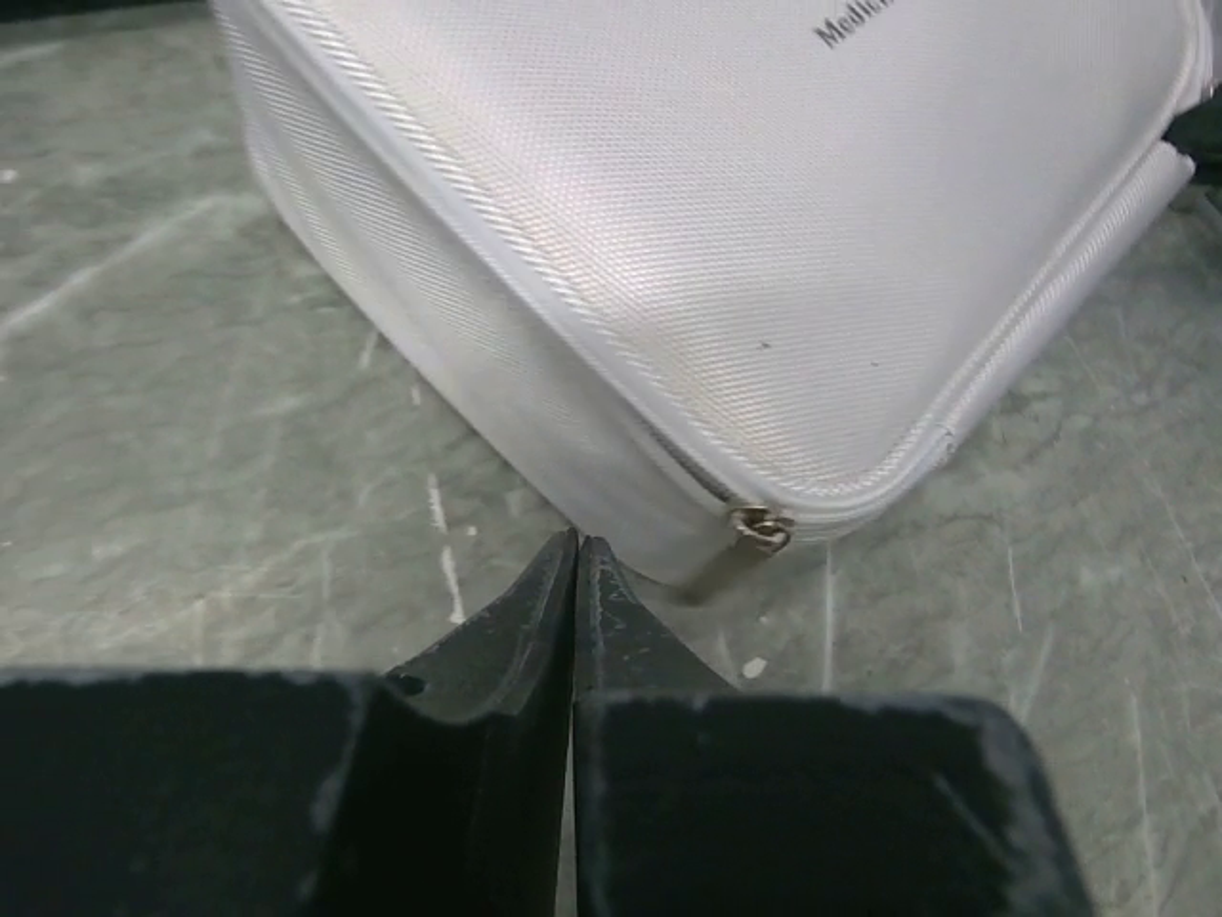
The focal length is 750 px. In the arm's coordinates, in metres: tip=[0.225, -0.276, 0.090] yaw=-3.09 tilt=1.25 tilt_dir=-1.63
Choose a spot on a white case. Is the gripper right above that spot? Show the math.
White case: pixel (722, 256)
Where the gripper would land: (506, 608)
Gap right in the picture ≈ 0.023 m
Gap up in the picture ≈ 0.062 m
Picture right, in the arm's axes = (cos(yaw), sin(yaw)) = (cos(-3.09), sin(-3.09)) = (-0.999, -0.052)
Picture up, in the arm's axes = (-sin(yaw), cos(yaw)) = (0.052, -0.999)
Move = gap right × picture right + gap up × picture up = 0.023 × (-0.999, -0.052) + 0.062 × (0.052, -0.999) = (-0.020, -0.063) m
Goal = tip + move = (0.225, -0.276) + (-0.020, -0.063) = (0.205, -0.339) m
Distance to move = √((-0.020)² + (-0.063)²) = 0.066 m
Lined up (within 0.02 m)? 0.066 ≥ 0.02, so no
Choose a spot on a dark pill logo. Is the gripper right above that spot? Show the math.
Dark pill logo: pixel (837, 29)
Where the gripper would land: (506, 608)
Gap right in the picture ≈ 0.054 m
Gap up in the picture ≈ 0.130 m
Picture right, in the arm's axes = (cos(yaw), sin(yaw)) = (cos(-3.09), sin(-3.09)) = (-0.999, -0.052)
Picture up, in the arm's axes = (-sin(yaw), cos(yaw)) = (0.052, -0.999)
Move = gap right × picture right + gap up × picture up = 0.054 × (-0.999, -0.052) + 0.130 × (0.052, -0.999) = (-0.047, -0.133) m
Goal = tip + move = (0.225, -0.276) + (-0.047, -0.133) = (0.178, -0.409) m
Distance to move = √((-0.047)² + (-0.133)²) = 0.141 m
Lined up (within 0.02 m)? 0.141 ≥ 0.02, so no
